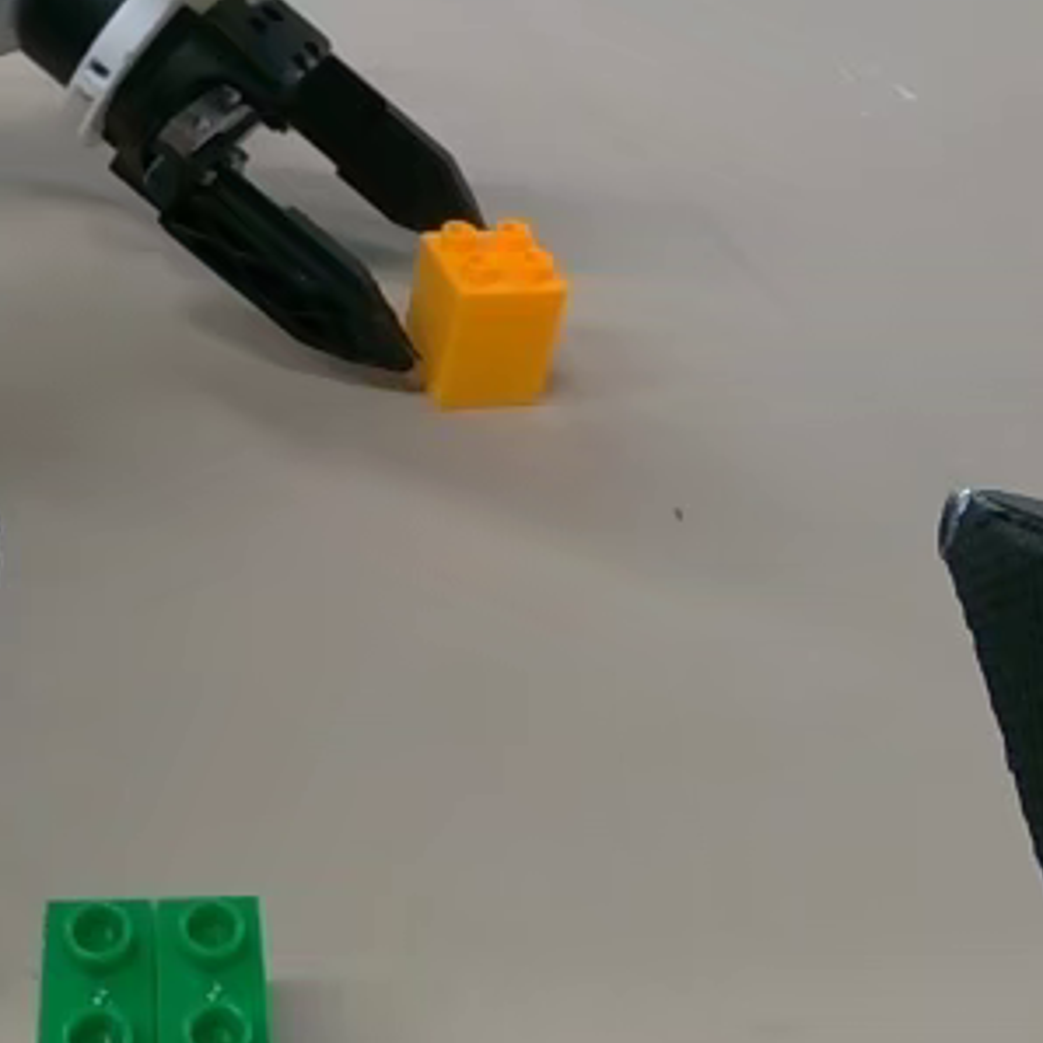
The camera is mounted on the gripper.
Exceeds 2.7 centimetres in width: the yellow-orange cube? True or false?
true
What's the camera's distance to the yellow-orange cube? Report lengths in centimeters.
around 34 centimetres
